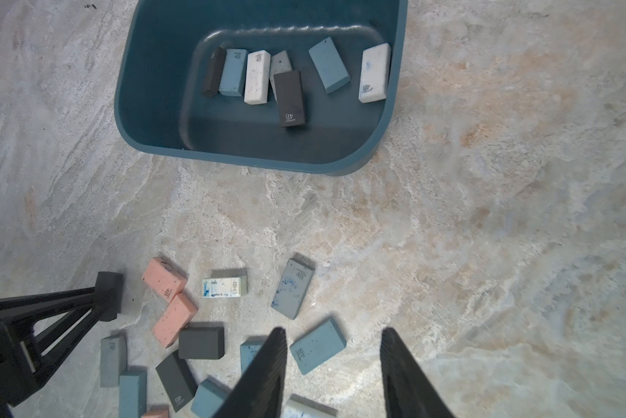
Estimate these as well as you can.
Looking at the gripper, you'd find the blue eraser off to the left in this shot.
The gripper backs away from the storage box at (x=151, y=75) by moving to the right.
